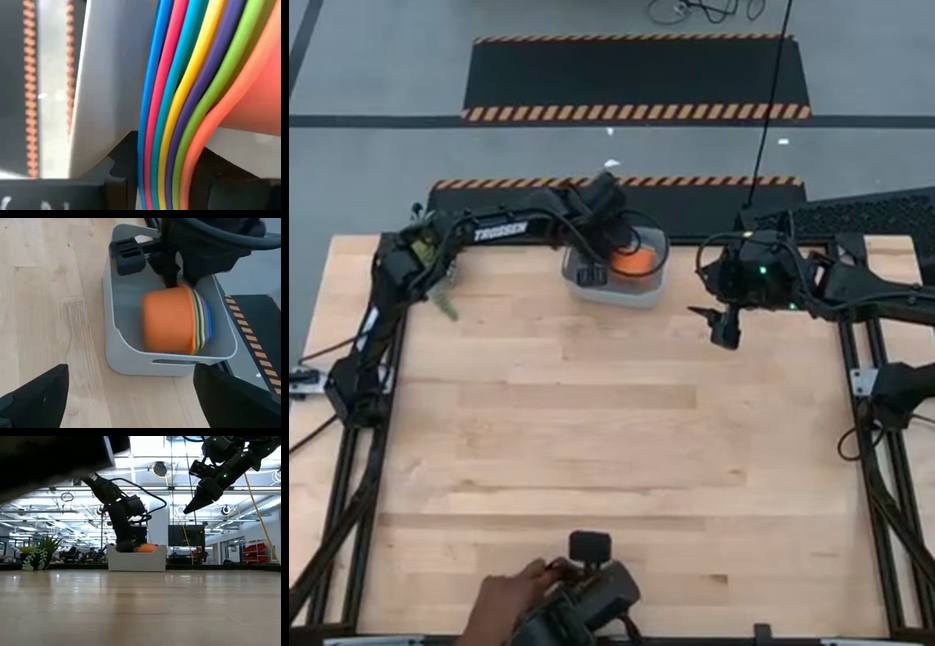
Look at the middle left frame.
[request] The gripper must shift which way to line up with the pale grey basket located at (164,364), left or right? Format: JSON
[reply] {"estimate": "right"}
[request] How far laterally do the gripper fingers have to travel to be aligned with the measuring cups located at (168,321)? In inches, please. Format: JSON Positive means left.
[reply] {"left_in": -2.2}
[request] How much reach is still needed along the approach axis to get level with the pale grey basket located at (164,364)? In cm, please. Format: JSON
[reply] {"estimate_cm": 13.6}
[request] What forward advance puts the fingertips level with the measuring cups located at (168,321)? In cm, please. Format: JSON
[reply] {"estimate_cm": 15.0}
